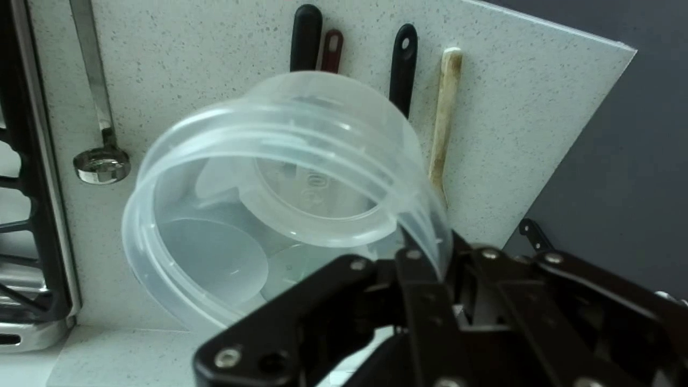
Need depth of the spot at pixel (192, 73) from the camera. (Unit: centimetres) About 43.5 centimetres
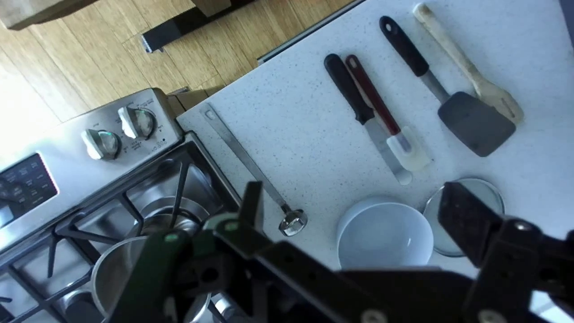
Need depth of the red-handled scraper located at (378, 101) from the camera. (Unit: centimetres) About 57.4 centimetres
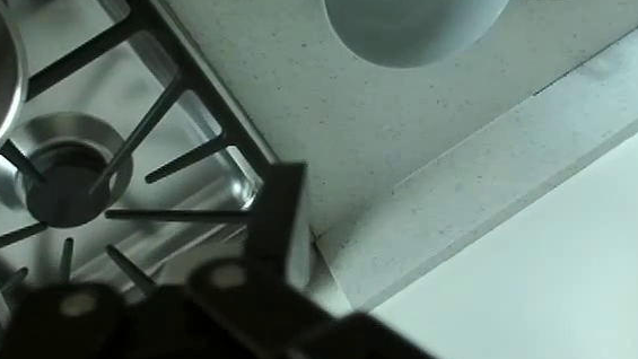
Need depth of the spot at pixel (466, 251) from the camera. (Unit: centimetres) About 77.1 centimetres
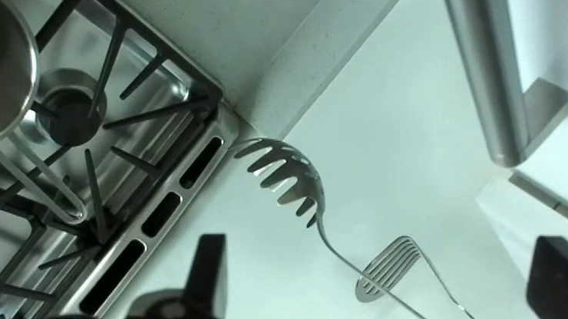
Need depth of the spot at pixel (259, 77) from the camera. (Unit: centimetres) About 86.2 centimetres
